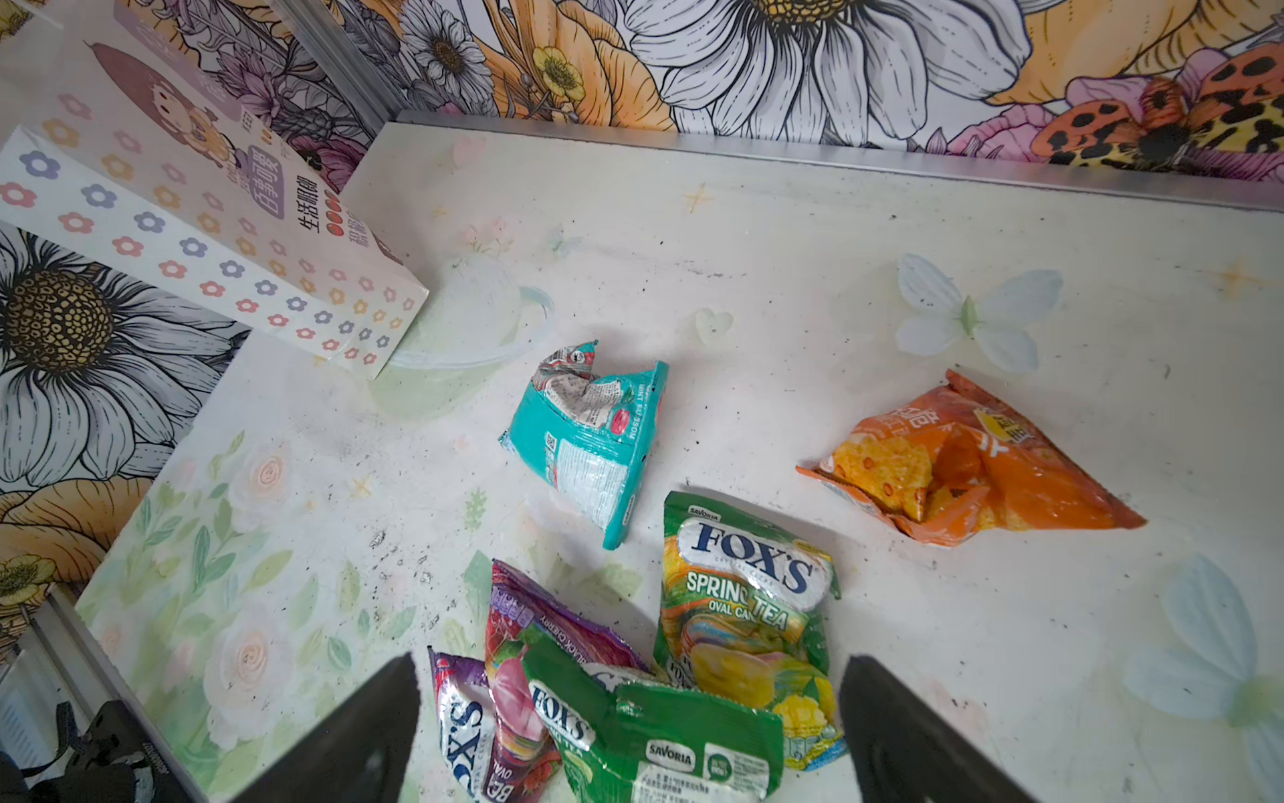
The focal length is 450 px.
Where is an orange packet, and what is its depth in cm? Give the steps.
Pixel: (947, 466)
Edge pixels: (942, 545), (1019, 413)
Size in the image = √((1019 − 942)² + (545 − 413)²) = 153 px
Physical size ≈ 8.8 cm
Depth = focal length × physical size / size in the image = 450 × 8.8 / 153 = 25.9 cm
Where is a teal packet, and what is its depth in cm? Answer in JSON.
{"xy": [582, 430], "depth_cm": 32.6}
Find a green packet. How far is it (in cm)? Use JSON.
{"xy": [653, 743], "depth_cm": 20.4}
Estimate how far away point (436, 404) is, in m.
0.457
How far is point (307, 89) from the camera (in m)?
0.620
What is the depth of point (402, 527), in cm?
42.1
